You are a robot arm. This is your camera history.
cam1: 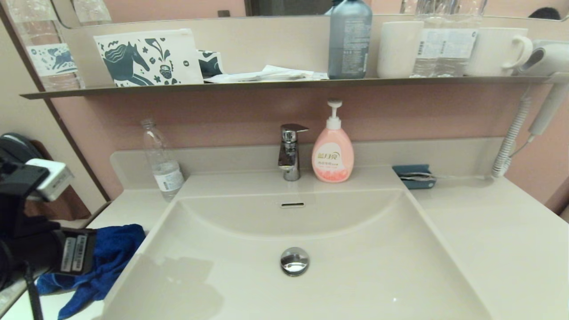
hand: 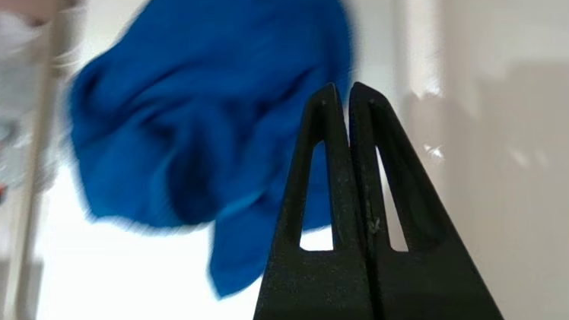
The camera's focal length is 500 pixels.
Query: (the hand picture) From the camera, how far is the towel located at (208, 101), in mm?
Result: Approximately 245 millimetres.
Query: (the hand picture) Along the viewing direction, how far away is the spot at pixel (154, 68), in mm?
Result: I'd say 242 millimetres.
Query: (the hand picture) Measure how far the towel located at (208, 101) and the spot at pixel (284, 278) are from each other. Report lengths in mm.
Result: Somewhere around 175 millimetres.
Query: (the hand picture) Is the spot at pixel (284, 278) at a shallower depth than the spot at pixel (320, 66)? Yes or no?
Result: yes
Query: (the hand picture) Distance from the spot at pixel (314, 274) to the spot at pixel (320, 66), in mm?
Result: Just about 179 millimetres.
